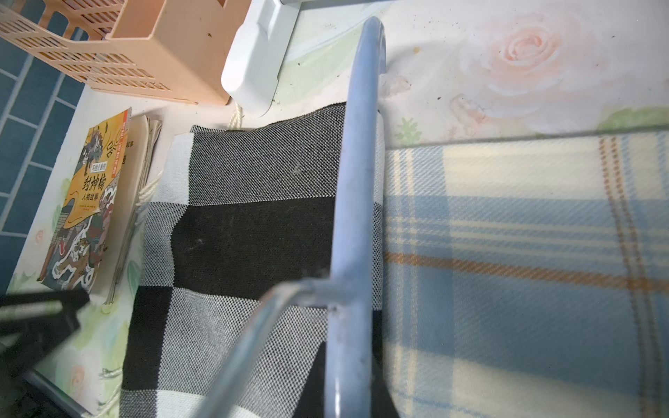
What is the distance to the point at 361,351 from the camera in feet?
0.214

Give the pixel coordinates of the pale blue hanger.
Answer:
[352, 216]

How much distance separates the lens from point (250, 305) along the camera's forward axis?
0.189m

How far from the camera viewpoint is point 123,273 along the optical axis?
0.292 metres

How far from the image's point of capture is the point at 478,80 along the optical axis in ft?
0.654

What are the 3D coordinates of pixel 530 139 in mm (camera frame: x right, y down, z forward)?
(145, -55, 177)

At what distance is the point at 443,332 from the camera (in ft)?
0.501

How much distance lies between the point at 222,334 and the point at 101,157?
32.7 cm

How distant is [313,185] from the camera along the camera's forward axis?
0.632 feet

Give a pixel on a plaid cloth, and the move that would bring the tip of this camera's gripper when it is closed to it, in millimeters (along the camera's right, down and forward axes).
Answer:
[525,253], offset (120, -29, 56)

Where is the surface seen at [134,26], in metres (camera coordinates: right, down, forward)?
(-0.206, -0.180, 0.238)

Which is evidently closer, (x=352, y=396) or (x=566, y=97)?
(x=352, y=396)

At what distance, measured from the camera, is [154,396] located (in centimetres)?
20.3

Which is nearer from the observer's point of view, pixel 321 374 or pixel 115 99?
pixel 321 374

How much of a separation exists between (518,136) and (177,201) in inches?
12.32

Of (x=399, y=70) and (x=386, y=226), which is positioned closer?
(x=386, y=226)

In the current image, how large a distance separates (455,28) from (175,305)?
1.151ft

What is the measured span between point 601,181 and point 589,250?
0.044 m

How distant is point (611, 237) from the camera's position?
13.9 centimetres
